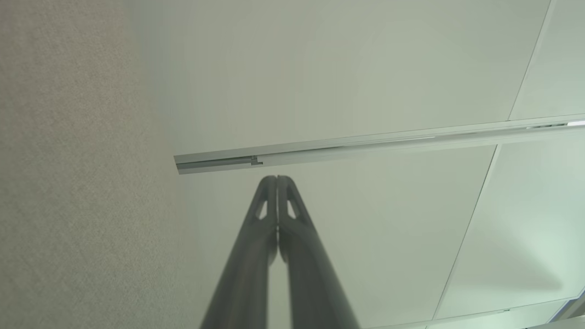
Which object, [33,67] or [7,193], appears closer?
[7,193]

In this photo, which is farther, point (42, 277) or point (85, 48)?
point (85, 48)

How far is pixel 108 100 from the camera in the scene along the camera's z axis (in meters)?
0.24

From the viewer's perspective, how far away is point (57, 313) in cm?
16.0

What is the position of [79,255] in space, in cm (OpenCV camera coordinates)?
(-15.5, 6.6, 18.3)

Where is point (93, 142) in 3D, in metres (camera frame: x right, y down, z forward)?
(-0.165, -0.018, 0.213)

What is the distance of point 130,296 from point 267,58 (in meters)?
0.46

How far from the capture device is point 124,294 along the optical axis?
23.2cm

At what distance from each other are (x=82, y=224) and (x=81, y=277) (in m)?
0.04

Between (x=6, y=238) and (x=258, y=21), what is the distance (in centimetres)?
48.6

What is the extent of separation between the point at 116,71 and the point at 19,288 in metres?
0.21

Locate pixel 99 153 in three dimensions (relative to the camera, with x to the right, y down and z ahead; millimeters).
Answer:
(-164, -10, 219)

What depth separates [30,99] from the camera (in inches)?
6.12

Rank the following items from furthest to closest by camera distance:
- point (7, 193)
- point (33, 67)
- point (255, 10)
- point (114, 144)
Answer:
point (255, 10)
point (114, 144)
point (33, 67)
point (7, 193)

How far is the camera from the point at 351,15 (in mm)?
509

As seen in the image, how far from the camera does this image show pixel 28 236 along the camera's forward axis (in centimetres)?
14.5

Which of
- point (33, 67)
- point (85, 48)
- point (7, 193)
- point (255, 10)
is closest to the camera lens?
point (7, 193)

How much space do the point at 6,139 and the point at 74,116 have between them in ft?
0.20

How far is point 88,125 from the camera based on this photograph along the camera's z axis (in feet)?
0.68

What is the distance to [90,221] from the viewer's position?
0.650 feet

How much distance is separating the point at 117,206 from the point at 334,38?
0.47m

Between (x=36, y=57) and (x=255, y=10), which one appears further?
(x=255, y=10)

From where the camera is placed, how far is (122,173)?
0.25 meters
